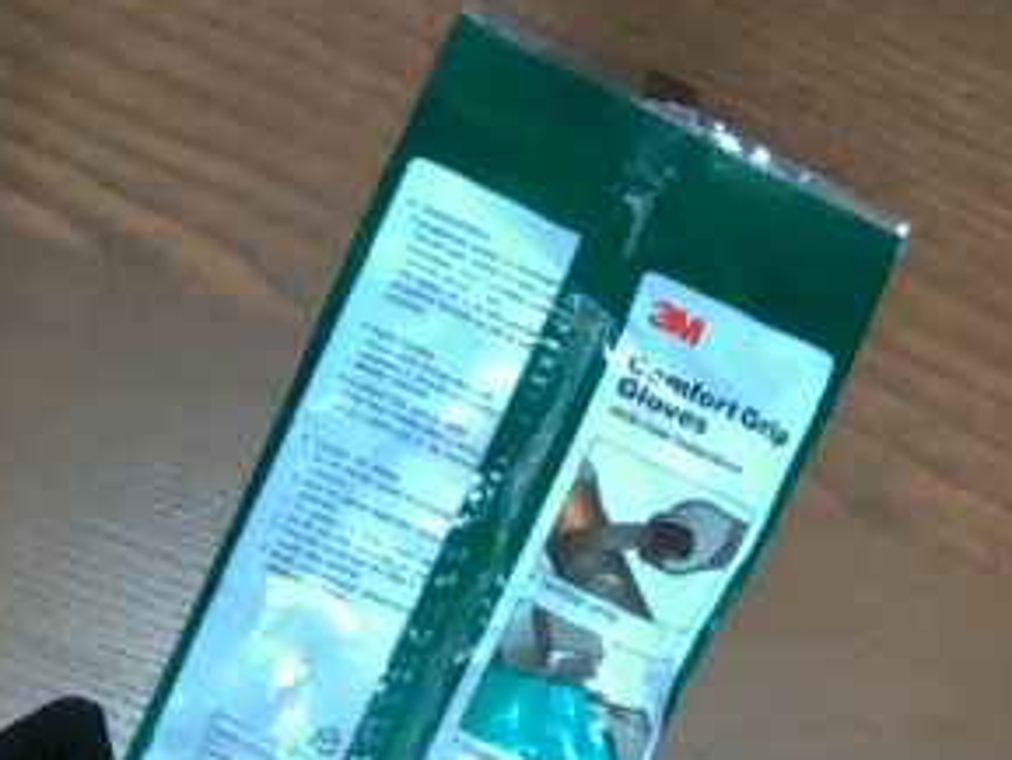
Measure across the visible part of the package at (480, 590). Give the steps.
Actual size: about 12.9 cm
Edge pixels: (249, 484), (681, 684)
Apparent size = sqrt((681 - 249)^2 + (684 - 484)^2) = 476 px
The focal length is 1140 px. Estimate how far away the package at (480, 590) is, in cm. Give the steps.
Distance from the camera = focal length * actual size / apparent size = 1140 * 12.9 / 476 = 30.9 cm
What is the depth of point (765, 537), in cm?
32.0
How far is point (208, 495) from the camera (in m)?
0.31
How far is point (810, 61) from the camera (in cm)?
32.1
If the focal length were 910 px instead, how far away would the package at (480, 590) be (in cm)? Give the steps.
Distance from the camera = focal length * actual size / apparent size = 910 * 12.9 / 476 = 24.7 cm
